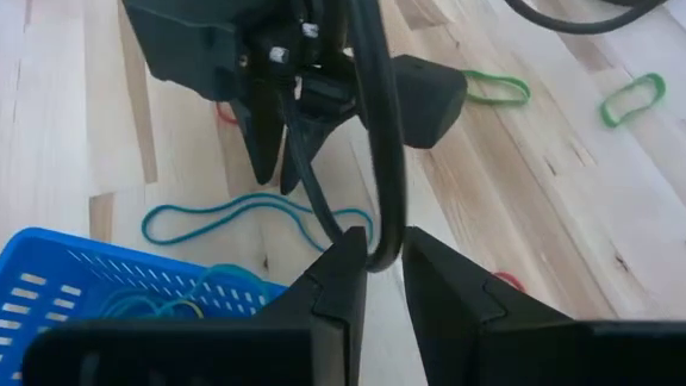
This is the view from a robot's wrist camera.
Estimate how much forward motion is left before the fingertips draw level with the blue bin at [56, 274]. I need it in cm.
7.1 centimeters.
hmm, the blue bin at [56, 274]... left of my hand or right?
Left.
